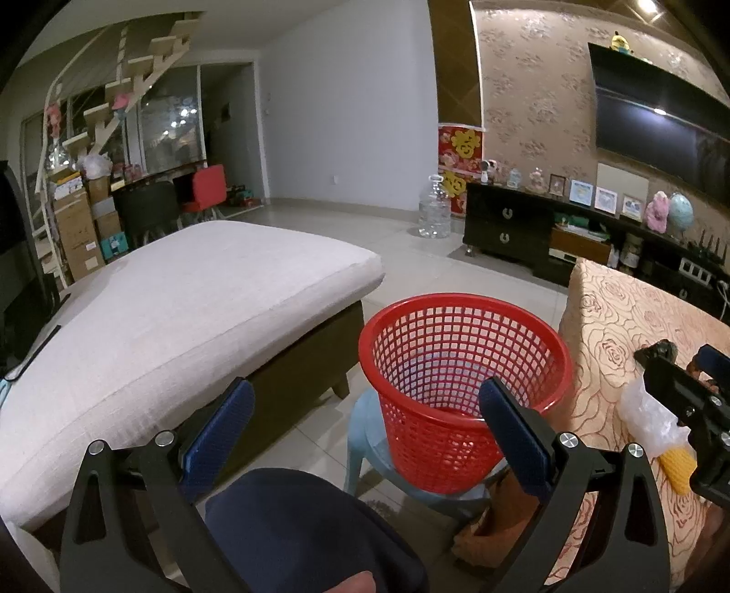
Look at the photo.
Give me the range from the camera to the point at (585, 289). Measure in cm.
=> That's 45.3 cm.
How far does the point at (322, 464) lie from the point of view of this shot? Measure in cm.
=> The depth is 58.8 cm.
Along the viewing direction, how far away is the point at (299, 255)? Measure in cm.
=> That's 55.0 cm.
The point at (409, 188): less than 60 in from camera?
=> no
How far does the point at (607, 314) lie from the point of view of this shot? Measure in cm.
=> About 37.5 cm.
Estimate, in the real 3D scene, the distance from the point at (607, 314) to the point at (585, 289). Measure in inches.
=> Around 3.7 in.
